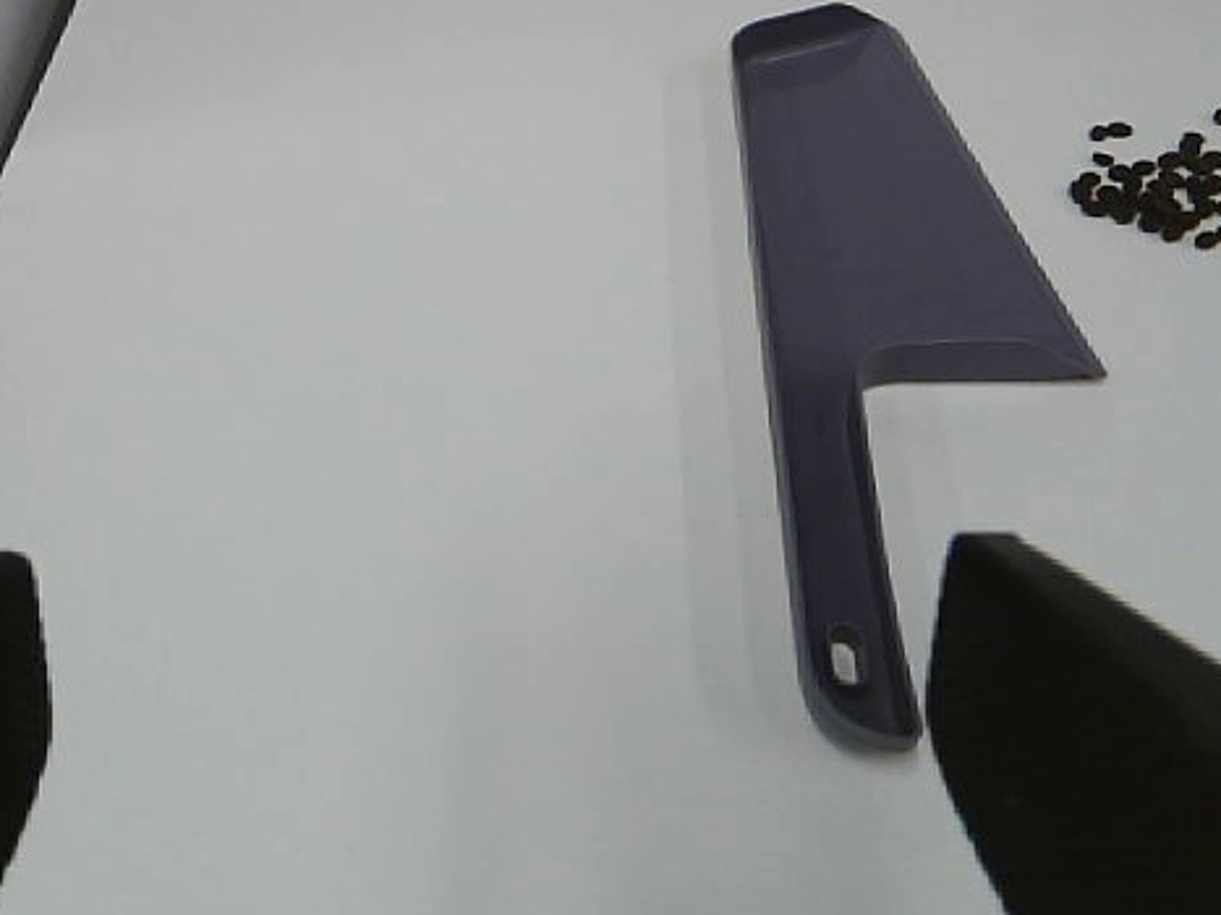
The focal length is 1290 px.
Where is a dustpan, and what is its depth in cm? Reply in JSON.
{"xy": [879, 223], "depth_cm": 49.5}
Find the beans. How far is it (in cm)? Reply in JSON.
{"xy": [1172, 192], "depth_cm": 49.9}
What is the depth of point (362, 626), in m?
0.398
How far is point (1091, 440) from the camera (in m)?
0.427
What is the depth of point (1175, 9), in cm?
57.5
